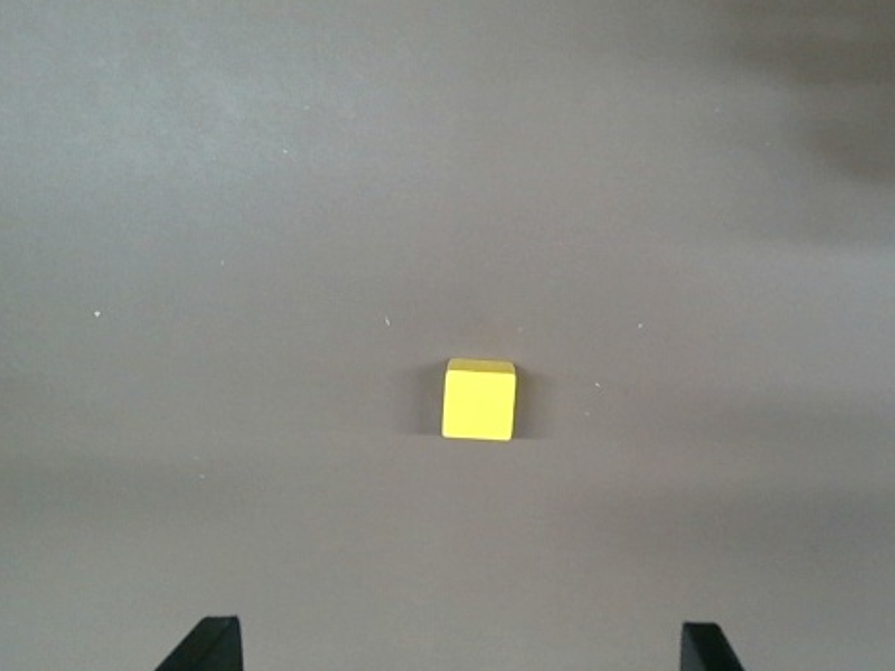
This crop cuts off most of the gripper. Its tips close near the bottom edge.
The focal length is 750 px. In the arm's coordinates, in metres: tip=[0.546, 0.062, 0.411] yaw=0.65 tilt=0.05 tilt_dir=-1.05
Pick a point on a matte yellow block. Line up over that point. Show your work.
Matte yellow block: at (481, 386)
Going straight down, the gripper lands at: (500, 365)
Error right in the picture ~ -0.013 m
Error up in the picture ~ -0.011 m
Picture right, in the arm's axes = (cos(yaw), sin(yaw)) = (cos(0.65), sin(0.65)) = (0.796, 0.605)
Picture up, in the arm's axes = (-sin(yaw), cos(yaw)) = (-0.605, 0.796)
Move = error right * picture right + error up * picture up = -0.013 * (0.796, 0.605) + (-0.011) * (-0.605, 0.796) = (-0.004, -0.017) m
New position = tip + move = (0.546, 0.062) + (-0.004, -0.017) = (0.542, 0.045) m
Distance to move = sqrt((-0.004)**2 + (-0.017)**2) = 0.017 m
Lined up already (within 0.02 m)? 0.017 < 0.02, so yes
